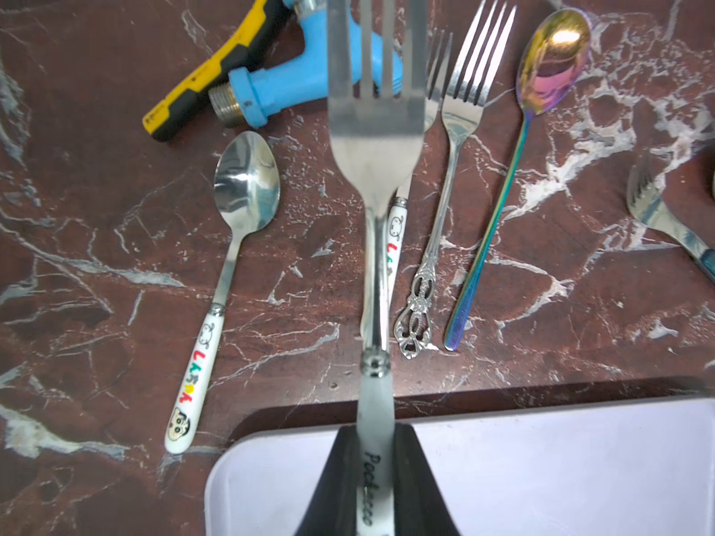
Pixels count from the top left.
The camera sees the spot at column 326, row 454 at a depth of 7.8 inches.
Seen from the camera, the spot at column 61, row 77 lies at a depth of 7.0 inches.
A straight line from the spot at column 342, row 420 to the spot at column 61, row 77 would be 9.9 inches long.
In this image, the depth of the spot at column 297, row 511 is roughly 7.9 inches.
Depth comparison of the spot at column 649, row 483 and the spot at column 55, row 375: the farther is the spot at column 649, row 483.
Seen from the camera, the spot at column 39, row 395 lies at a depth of 7.5 inches.
